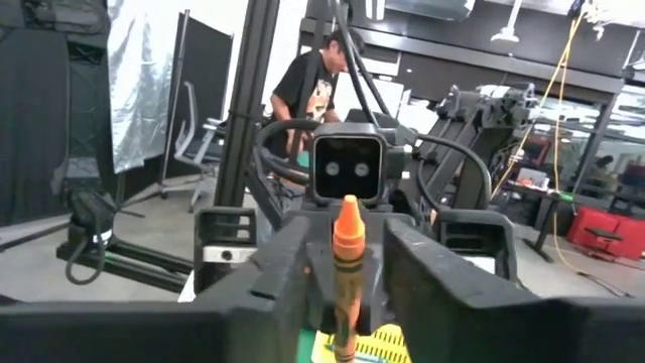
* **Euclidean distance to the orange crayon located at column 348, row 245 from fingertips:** 0.6 inches
